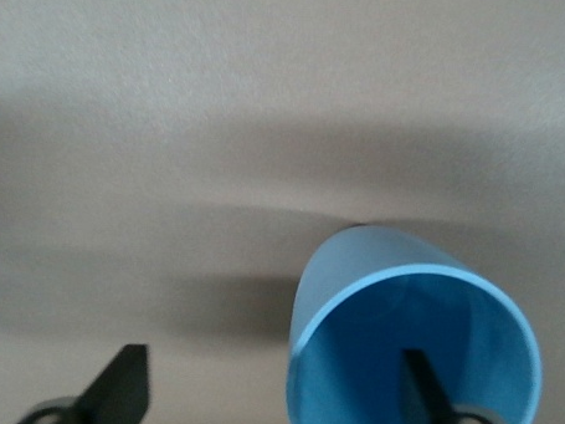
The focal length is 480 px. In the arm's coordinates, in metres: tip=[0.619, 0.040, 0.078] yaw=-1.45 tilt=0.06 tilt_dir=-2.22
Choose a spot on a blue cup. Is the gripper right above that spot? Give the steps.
Blue cup: pixel (360, 357)
Spot straight below the gripper: (277, 298)
Error right in the picture ≈ 0.039 m
Error up in the picture ≈ -0.023 m
Picture right, in the arm's axes = (cos(yaw), sin(yaw)) = (cos(-1.45), sin(-1.45)) = (0.121, -0.993)
Picture up, in the arm's axes = (-sin(yaw), cos(yaw)) = (0.993, 0.121)
Move = error right * picture right + error up * picture up = 0.039 * (0.121, -0.993) + (-0.023) * (0.993, 0.121) = (-0.018, -0.042) m
Target = tip + move = (0.619, 0.040) + (-0.018, -0.042) = (0.601, -0.002) m
Length of the move = sqrt((-0.018)^2 + (-0.042)^2) = 0.046 m
Lined up (within 0.02 m)? 0.046 >= 0.02, so no
